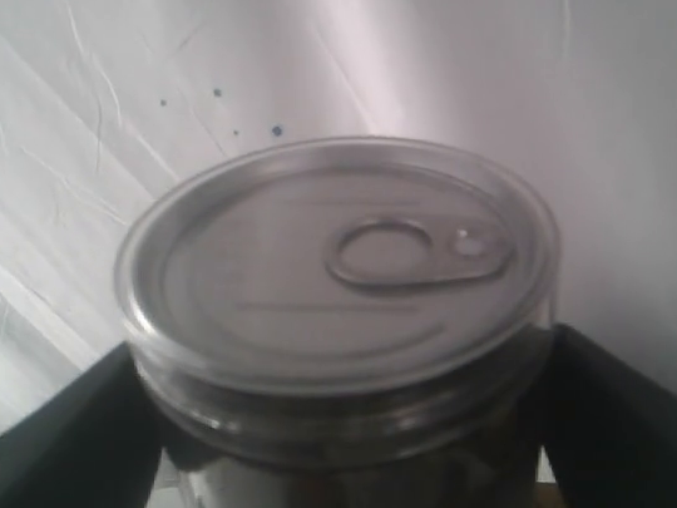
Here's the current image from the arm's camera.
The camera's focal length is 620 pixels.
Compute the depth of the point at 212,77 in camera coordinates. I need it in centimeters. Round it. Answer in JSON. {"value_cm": 54}
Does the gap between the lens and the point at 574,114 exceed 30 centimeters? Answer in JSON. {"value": true}
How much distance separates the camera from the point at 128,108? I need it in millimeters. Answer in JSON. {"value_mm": 580}
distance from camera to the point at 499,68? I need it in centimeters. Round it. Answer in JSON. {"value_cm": 45}
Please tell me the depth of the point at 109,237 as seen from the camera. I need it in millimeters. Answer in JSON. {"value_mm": 713}
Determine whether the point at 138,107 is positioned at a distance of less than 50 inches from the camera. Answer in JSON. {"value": true}
